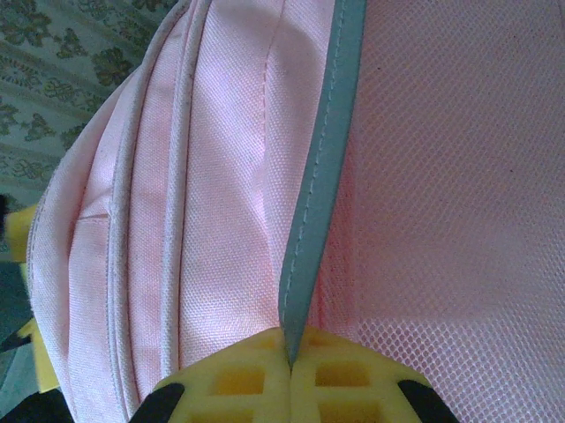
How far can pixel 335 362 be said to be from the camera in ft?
0.234

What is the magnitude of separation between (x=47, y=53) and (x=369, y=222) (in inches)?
23.97

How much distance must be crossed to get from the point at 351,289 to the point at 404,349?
0.076ft

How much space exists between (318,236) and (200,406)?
1.61 inches

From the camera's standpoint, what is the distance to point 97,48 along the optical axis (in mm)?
559

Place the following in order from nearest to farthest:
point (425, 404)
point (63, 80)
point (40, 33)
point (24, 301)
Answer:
point (425, 404)
point (24, 301)
point (40, 33)
point (63, 80)

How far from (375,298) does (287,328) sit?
33mm

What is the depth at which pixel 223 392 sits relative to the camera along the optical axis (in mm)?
66

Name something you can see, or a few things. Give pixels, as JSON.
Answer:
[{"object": "bag", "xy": [222, 176]}]

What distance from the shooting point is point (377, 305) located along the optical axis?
0.323ft

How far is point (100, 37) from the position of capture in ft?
1.819

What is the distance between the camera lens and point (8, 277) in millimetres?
246

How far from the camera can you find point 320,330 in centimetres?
8.5

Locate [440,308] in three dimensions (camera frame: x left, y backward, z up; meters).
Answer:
(-0.045, -0.099, -0.028)

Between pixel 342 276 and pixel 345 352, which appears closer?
pixel 345 352

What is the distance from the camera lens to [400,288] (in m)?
0.099

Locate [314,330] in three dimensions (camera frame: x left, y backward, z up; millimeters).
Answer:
(-7, -86, -30)

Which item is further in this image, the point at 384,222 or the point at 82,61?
the point at 82,61
